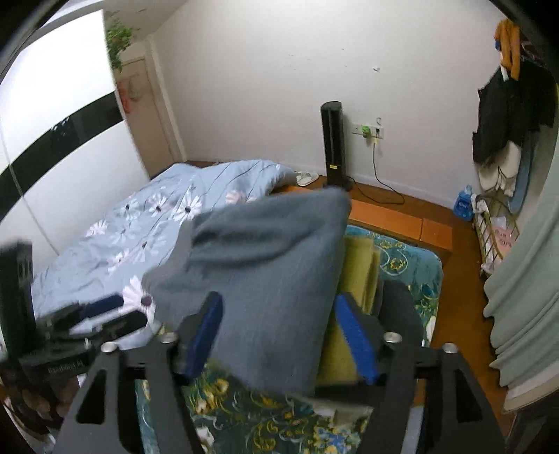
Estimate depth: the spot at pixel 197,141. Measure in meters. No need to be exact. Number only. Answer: 2.50
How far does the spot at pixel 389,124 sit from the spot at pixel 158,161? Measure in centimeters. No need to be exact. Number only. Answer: 305
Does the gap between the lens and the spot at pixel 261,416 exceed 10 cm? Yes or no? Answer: Yes.
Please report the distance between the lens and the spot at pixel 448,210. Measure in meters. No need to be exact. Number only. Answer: 1.27
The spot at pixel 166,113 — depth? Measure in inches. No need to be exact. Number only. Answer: 94
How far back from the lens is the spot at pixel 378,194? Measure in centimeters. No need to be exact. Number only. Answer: 151
